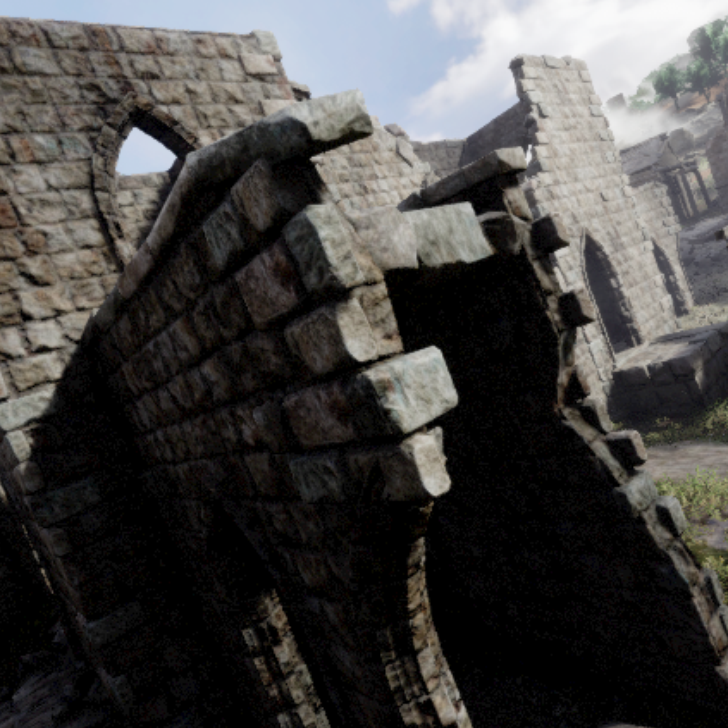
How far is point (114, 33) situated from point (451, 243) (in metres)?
7.70

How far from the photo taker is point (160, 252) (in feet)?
14.8

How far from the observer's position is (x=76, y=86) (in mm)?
8285

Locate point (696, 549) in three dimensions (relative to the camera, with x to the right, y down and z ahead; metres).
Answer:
(5.42, 3.01, 8.54)

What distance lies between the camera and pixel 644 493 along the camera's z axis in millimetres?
5688

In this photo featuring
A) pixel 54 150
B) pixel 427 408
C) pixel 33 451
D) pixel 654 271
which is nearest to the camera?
pixel 427 408

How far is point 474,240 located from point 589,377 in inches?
478

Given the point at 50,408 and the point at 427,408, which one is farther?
the point at 50,408

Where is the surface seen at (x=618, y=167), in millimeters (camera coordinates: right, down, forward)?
(8918, -6883, 18250)

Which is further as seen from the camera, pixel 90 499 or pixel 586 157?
pixel 586 157

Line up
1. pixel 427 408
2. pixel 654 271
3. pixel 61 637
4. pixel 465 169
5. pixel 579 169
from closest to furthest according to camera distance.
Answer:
pixel 427 408, pixel 465 169, pixel 61 637, pixel 579 169, pixel 654 271

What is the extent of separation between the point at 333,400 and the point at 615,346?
1785 centimetres

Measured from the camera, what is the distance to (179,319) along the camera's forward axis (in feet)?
15.7

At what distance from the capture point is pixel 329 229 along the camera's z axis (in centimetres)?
288

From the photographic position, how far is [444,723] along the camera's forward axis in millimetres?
3878

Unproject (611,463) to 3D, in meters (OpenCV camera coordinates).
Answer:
(2.70, 1.07, 5.75)

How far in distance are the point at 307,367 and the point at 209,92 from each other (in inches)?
314

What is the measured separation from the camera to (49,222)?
7782 mm

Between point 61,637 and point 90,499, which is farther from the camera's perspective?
point 61,637

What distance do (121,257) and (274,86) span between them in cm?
447

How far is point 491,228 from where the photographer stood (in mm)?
5272

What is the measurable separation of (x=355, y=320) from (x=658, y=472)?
10724 mm

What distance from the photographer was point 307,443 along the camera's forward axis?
11.9 ft
